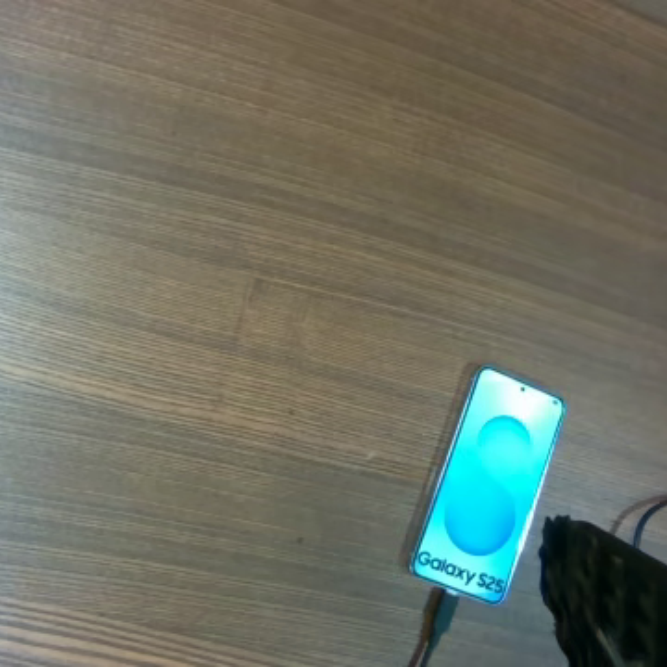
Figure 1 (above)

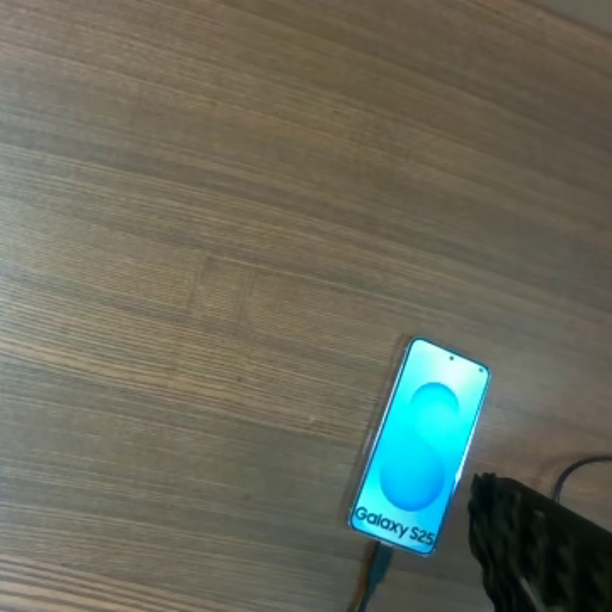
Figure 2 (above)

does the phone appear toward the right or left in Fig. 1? right
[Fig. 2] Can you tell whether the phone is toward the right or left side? right
